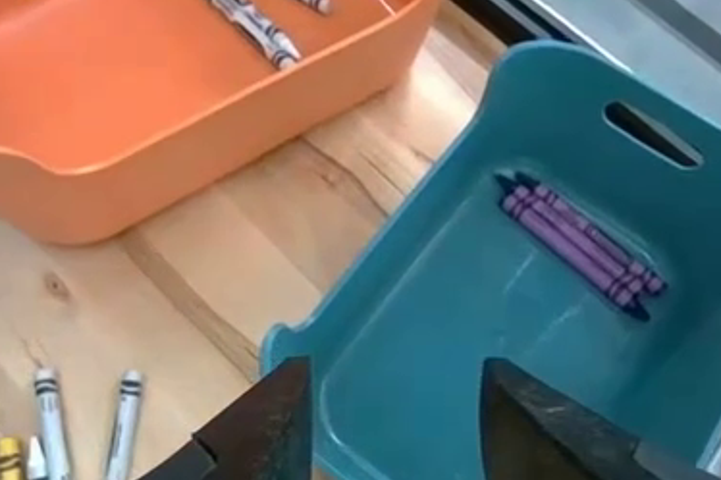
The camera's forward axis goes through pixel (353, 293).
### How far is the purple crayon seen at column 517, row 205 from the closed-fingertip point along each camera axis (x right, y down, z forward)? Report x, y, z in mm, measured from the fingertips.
(74, -61, 208)

